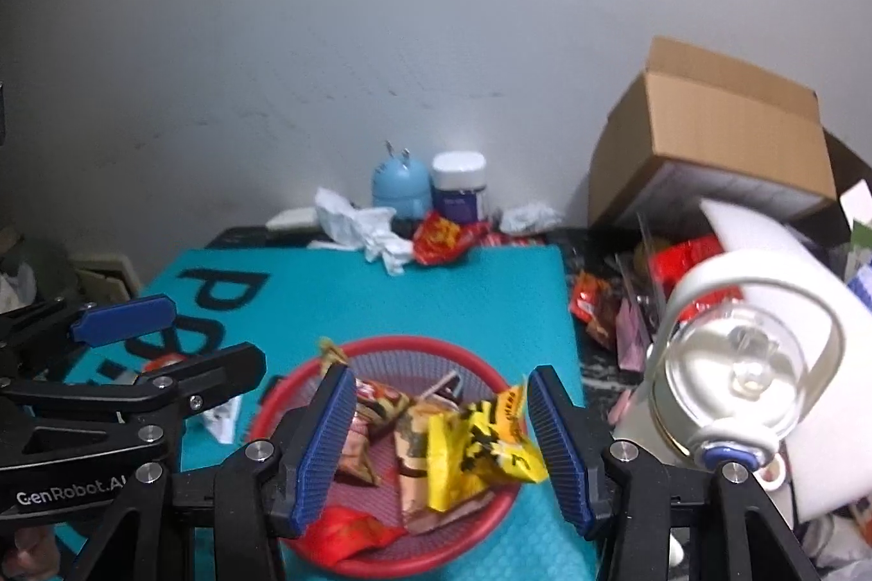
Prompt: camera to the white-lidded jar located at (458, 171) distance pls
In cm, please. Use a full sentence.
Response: The white-lidded jar located at (458, 171) is at a depth of 47.7cm.

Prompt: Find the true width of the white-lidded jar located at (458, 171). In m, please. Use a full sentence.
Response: A gripper closing on the white-lidded jar located at (458, 171) needs an opening of about 0.067m.

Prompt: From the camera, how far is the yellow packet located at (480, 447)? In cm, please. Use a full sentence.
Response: Relative to the camera, the yellow packet located at (480, 447) sits at a depth of 17.8cm.

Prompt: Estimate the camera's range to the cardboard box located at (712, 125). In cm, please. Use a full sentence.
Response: The estimated depth of the cardboard box located at (712, 125) from the camera is 26.8cm.

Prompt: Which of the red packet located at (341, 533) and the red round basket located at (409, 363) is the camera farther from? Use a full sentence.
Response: Between the red round basket located at (409, 363) and the red packet located at (341, 533), the one that lies farther from the camera is the red round basket.

